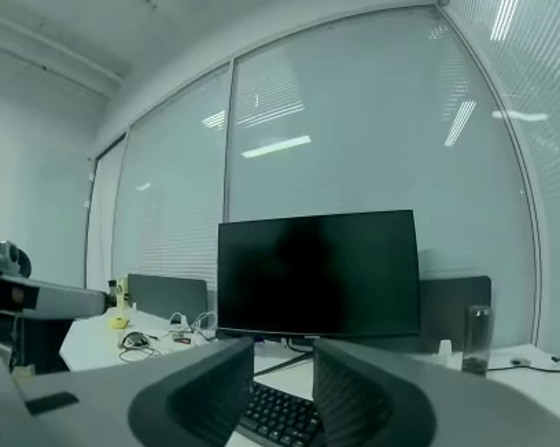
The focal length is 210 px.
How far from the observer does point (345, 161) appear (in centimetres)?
78.4

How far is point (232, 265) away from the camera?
25.63 inches

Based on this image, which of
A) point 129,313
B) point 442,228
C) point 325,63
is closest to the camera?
point 442,228

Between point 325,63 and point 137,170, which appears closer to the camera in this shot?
point 325,63

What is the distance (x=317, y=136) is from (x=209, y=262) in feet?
2.558

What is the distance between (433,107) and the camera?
0.658m

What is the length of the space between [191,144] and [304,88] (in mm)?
745

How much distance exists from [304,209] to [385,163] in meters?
0.356

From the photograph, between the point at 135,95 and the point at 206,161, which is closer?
the point at 206,161

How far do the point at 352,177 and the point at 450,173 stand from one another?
36.3 centimetres

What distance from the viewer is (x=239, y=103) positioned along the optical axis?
1093mm

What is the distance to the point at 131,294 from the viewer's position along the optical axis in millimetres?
1227

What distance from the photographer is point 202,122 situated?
3.929 ft

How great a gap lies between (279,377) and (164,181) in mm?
1315

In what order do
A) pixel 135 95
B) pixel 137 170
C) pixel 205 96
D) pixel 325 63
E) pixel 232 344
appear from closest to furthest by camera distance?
pixel 232 344
pixel 325 63
pixel 205 96
pixel 137 170
pixel 135 95

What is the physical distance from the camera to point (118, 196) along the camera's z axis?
158.2cm

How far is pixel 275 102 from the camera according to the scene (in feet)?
3.221

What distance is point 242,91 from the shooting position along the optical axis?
3.618 ft

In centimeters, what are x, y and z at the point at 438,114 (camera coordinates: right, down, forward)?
(61.2, -43.1, 64.6)

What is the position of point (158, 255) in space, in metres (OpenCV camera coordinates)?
(-0.767, 0.198, 1.190)

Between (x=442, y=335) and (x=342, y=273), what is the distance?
396mm

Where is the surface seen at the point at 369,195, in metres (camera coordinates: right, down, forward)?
(0.329, -0.105, 0.727)

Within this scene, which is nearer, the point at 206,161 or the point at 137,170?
the point at 206,161
